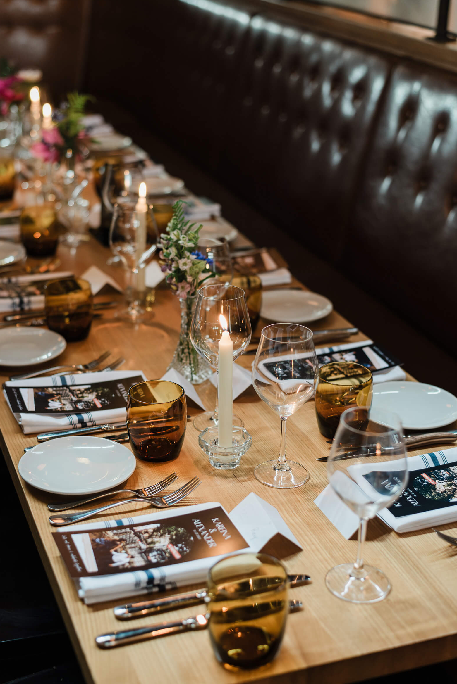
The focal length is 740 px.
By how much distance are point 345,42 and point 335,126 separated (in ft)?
0.94

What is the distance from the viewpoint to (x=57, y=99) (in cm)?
467

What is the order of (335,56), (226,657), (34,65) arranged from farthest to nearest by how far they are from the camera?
(34,65), (335,56), (226,657)

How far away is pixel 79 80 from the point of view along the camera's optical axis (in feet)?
16.2

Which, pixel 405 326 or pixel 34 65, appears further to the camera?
pixel 34 65

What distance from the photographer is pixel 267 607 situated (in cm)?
73

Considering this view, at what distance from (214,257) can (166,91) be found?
2728mm

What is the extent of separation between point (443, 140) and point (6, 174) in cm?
129

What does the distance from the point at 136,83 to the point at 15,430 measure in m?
3.56

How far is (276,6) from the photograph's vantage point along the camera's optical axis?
10.3 ft

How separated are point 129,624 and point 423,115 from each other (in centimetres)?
178

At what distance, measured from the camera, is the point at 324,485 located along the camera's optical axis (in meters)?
1.05

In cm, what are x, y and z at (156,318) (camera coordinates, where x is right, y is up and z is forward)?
(-16, 5, 159)

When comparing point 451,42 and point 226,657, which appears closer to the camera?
point 226,657

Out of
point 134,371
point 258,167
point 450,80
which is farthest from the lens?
point 258,167

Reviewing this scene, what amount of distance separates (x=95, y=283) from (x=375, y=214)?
1.01 meters

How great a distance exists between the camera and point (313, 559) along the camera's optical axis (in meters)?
0.91

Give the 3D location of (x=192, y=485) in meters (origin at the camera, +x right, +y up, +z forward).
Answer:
(-0.05, -0.20, 1.04)

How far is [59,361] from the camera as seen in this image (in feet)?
4.60

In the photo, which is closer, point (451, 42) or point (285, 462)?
point (285, 462)

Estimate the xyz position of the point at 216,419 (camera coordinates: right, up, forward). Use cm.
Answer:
(-2, -13, 122)

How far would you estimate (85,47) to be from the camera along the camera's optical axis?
16.0ft

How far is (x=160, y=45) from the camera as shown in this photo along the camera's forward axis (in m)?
3.94
